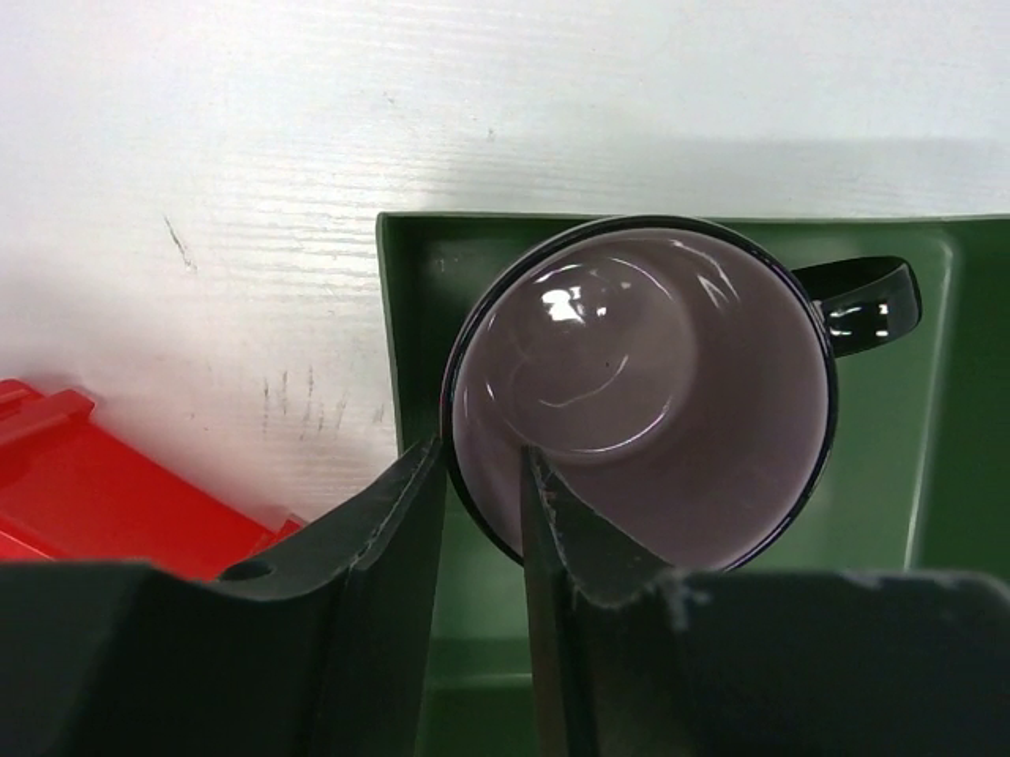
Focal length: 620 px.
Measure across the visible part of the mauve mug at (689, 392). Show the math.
True size: about 8.9 cm
Edge pixels: (444, 380), (836, 400)
Size in pixels = sqrt((836 - 444)^2 + (400 - 380)^2) = 393 px
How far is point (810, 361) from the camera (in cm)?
14.1
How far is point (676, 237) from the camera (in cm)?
14.1
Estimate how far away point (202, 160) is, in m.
0.206
